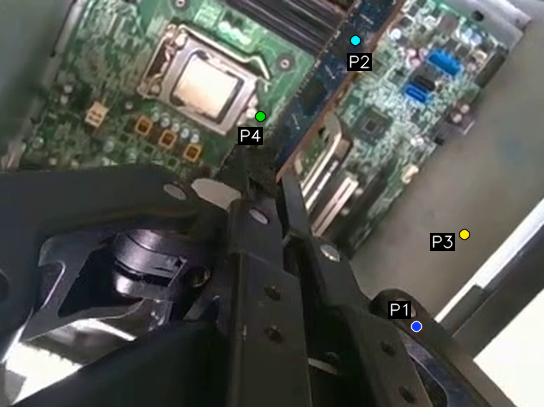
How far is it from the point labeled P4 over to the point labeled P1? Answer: ~27.6 centimeters
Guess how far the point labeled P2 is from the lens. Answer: Roughly 14.5 centimeters from the viewpoint.
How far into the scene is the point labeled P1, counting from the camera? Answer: That's 11.2 centimeters.
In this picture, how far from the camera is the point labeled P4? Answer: 37.3 centimeters from the camera.
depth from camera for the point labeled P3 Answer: That's 31.8 centimeters.
